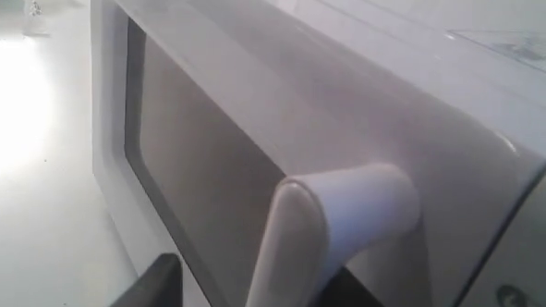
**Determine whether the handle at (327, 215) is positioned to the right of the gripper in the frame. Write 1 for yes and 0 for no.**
1

